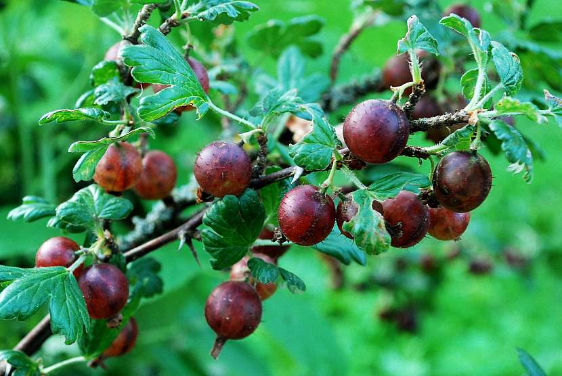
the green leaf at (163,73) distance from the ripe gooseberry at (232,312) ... 6.8 centimeters
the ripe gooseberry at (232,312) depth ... 24.2 centimeters
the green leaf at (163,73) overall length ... 2.7 centimeters
